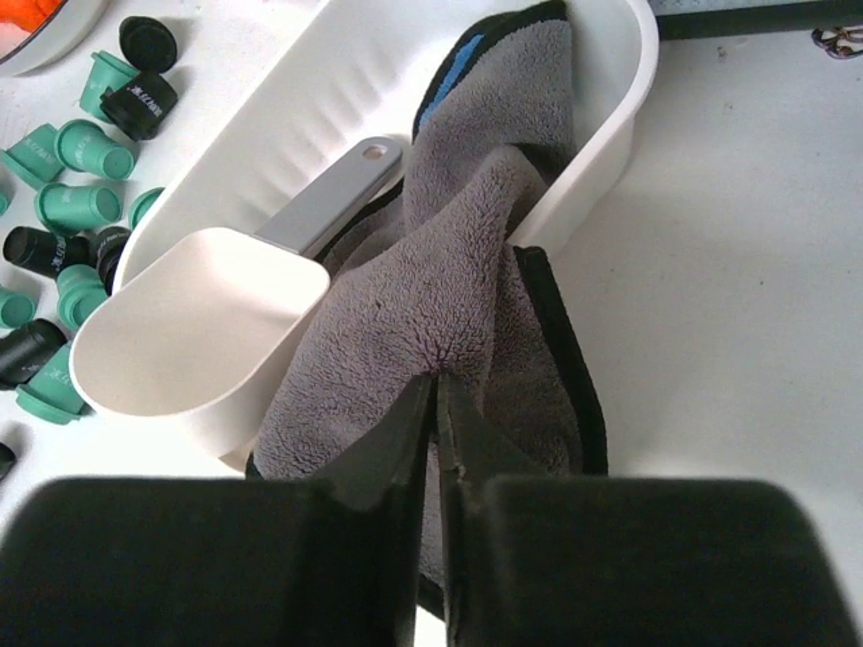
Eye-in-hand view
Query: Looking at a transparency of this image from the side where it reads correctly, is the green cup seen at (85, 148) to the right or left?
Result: Left.
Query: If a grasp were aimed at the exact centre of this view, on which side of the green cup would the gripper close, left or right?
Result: Right.
